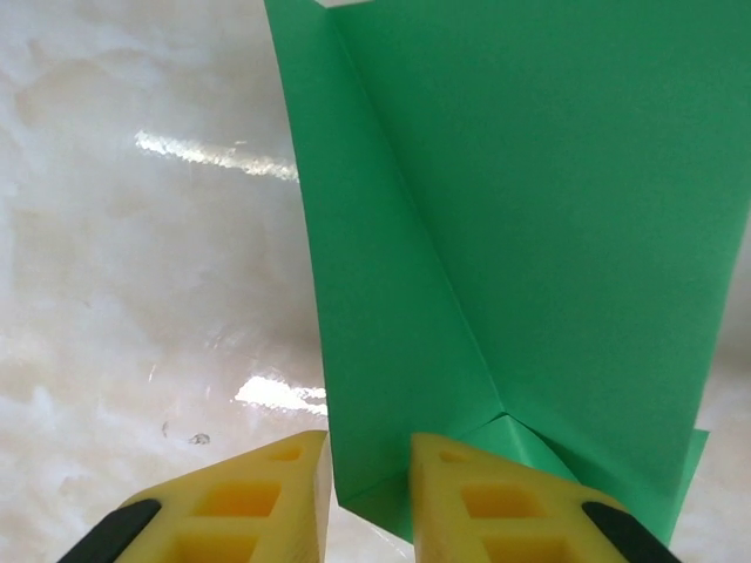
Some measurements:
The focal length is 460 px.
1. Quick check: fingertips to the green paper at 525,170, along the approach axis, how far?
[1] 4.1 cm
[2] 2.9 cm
[1] 4.1 cm
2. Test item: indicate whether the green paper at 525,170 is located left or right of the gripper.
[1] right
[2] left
[1] right
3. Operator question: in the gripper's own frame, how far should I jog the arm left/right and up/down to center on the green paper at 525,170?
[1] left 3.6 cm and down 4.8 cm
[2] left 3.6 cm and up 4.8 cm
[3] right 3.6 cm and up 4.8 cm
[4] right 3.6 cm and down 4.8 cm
[3] right 3.6 cm and up 4.8 cm
